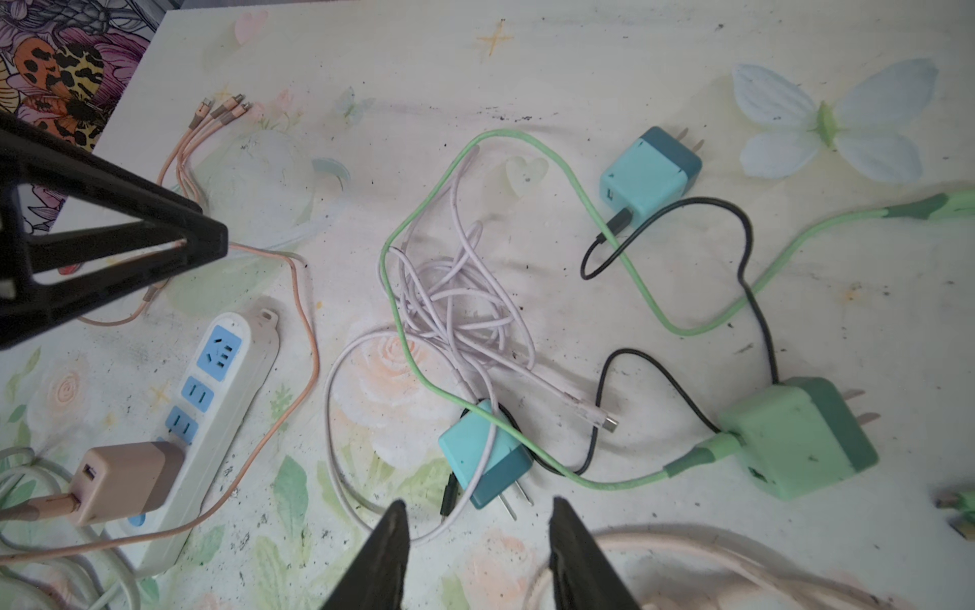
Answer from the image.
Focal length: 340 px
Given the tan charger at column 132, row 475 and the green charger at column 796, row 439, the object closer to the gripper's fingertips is the green charger.
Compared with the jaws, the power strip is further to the left in the image.
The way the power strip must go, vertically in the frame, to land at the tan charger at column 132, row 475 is down.
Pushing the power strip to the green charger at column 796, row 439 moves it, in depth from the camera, closer
